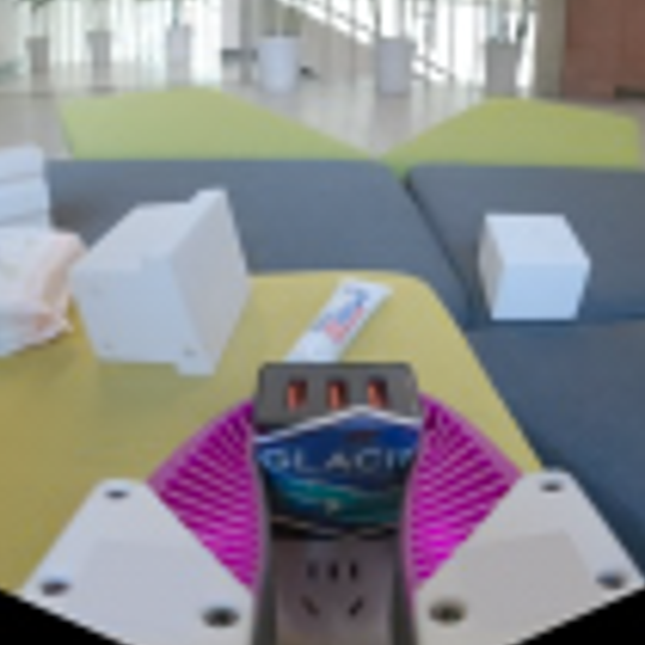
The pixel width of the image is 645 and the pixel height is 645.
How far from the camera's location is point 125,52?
5.86 metres

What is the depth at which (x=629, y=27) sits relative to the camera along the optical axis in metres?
3.82

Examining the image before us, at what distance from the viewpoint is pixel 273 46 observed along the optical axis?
3943mm

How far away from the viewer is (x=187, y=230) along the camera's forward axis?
33.2cm

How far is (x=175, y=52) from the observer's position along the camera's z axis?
17.654 ft

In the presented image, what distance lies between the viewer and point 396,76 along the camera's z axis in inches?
157.26

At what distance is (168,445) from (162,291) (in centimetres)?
9.3

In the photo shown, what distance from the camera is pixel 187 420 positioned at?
12.07 inches

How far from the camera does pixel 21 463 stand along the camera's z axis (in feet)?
0.85

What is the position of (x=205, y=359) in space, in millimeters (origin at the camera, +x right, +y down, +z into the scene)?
(-74, 25, 339)

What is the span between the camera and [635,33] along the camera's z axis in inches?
151.40

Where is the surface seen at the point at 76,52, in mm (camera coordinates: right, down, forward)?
(-3244, -3326, 5802)

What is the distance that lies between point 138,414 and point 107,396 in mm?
27

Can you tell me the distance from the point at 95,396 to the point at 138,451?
2.23 inches

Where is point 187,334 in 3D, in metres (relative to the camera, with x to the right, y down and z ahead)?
(-0.084, 0.010, 0.332)
